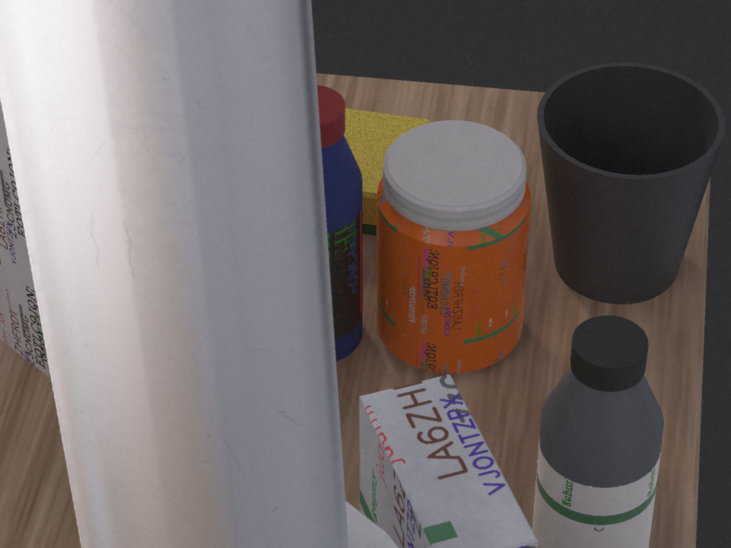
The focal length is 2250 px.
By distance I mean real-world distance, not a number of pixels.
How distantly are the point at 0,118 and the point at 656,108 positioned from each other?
1.085 ft

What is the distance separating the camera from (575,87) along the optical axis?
109.6cm

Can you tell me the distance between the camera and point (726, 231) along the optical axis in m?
2.398

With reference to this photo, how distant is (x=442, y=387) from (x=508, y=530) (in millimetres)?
71

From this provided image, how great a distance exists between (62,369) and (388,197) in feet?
1.452

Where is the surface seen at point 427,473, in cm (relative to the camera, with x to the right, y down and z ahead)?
(2.2, 6.9, 77.9)

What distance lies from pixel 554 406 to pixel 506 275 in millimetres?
142

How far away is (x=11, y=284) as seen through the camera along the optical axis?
1048mm

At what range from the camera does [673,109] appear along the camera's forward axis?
1.102 meters

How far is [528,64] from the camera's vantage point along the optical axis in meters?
2.617

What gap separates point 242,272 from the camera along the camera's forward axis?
1.822 feet

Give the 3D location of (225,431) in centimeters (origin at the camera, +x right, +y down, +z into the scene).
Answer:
(-3.6, 4.1, 58.4)

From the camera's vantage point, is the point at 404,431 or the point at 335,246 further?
the point at 335,246

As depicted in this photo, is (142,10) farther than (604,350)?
No

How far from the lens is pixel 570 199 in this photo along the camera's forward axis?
3.491 feet

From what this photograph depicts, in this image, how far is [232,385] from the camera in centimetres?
57.6

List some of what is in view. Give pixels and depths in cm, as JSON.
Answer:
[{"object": "jar", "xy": [451, 246], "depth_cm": 100.9}, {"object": "cup", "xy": [619, 213], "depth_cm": 105.4}]

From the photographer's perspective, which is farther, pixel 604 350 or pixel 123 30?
pixel 604 350
